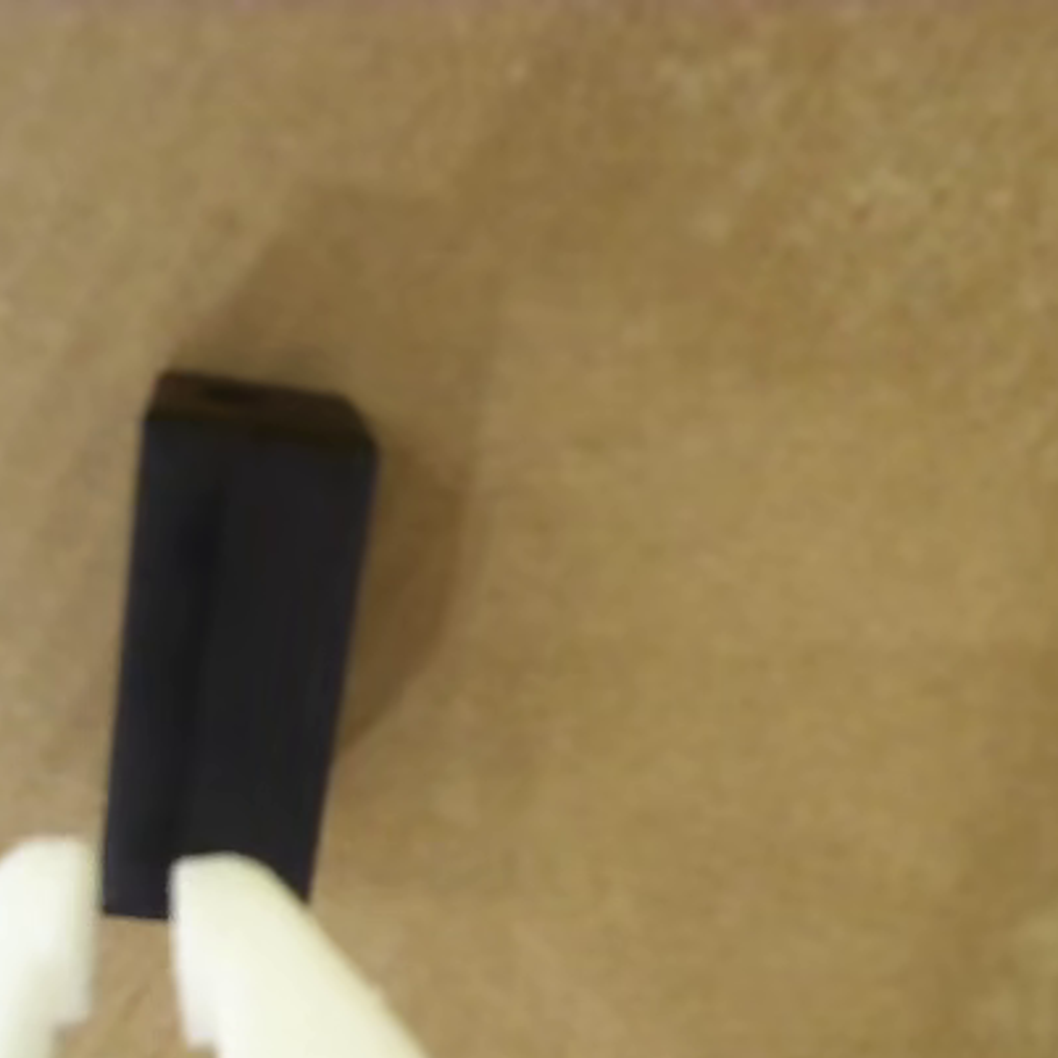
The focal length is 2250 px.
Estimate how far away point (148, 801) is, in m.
0.13
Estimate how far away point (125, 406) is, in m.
0.14
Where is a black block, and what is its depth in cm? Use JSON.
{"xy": [253, 501], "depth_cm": 12.4}
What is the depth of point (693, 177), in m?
0.14
